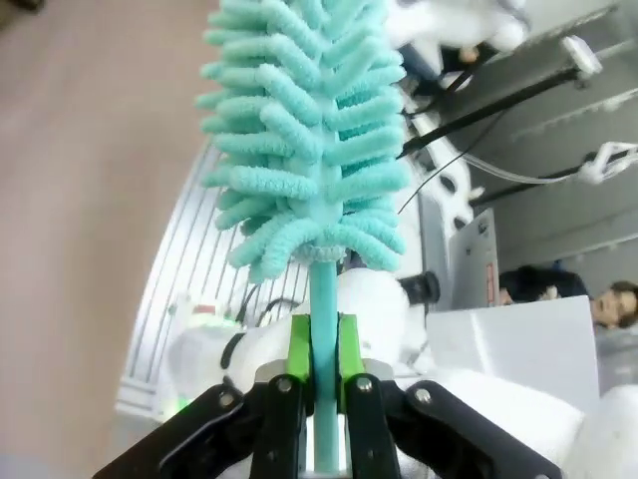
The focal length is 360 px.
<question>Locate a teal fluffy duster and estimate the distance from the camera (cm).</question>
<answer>(304, 131), 10.0 centimeters</answer>
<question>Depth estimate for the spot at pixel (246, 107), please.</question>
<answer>roughly 10.1 centimeters</answer>
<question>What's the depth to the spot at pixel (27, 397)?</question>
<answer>roughly 29.7 centimeters</answer>
